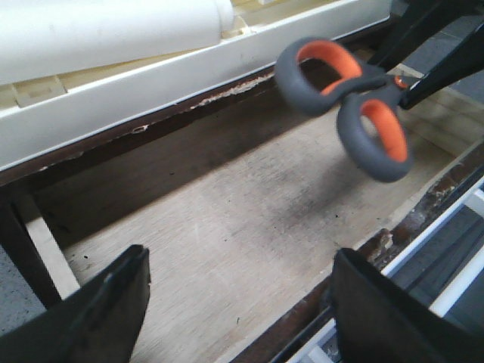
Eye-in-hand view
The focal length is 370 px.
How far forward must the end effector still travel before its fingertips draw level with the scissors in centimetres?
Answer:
10.7
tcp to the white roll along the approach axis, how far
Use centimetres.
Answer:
7.4
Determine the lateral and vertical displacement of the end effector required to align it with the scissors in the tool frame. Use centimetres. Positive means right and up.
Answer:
[7.1, 3.8]
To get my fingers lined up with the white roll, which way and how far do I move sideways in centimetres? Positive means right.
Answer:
-8.1
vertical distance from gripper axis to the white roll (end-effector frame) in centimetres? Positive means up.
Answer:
6.7
